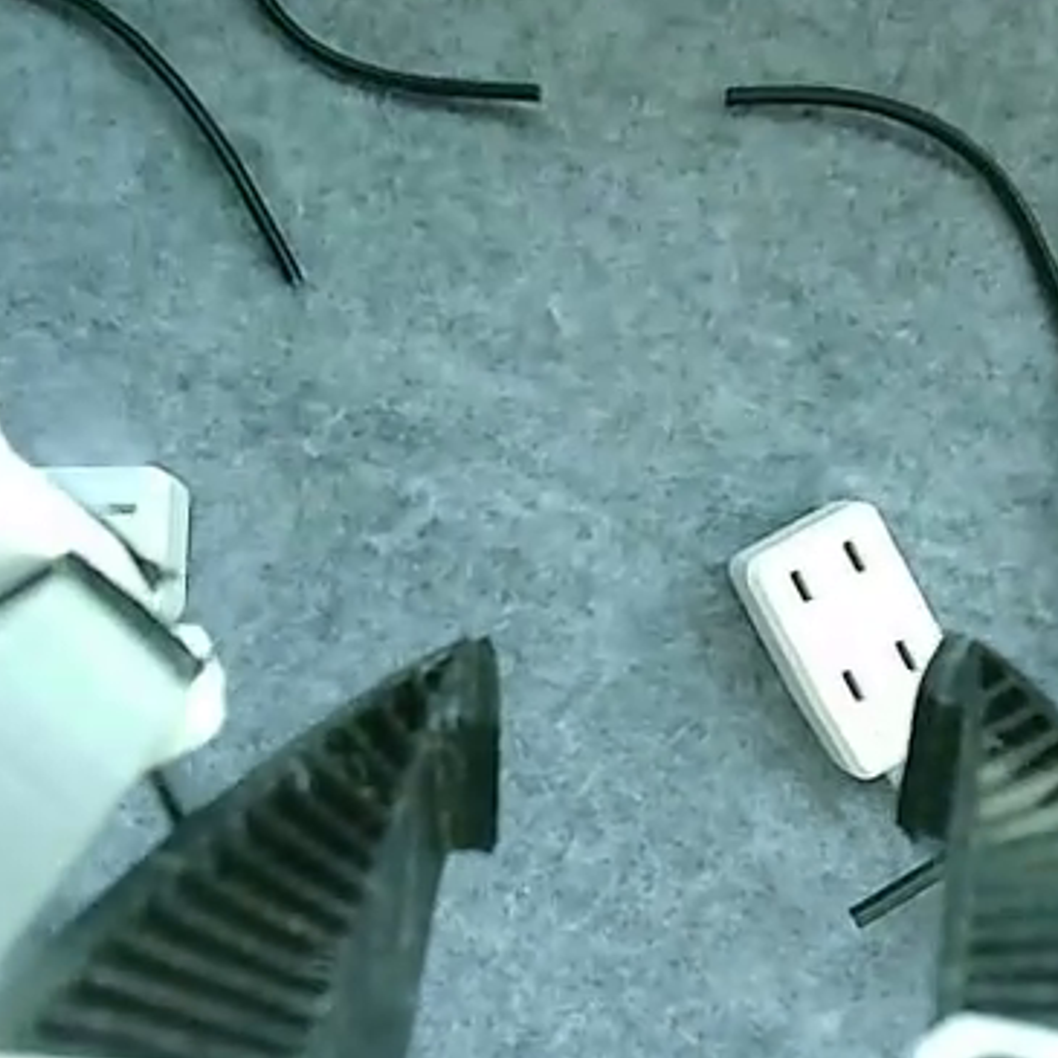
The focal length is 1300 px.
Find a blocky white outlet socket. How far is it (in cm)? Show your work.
Location: (844, 633)
Endpoints: (785, 681), (928, 604)
Apparent size = sqrt((928 - 785)^2 + (681 - 604)^2) = 162 px
Actual size ≈ 3.2 cm
Depth = focal length * actual size / apparent size = 1300 * 3.2 / 162 = 25.7 cm
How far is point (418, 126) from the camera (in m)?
0.293
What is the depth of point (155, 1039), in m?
0.078
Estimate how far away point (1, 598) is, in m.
0.093
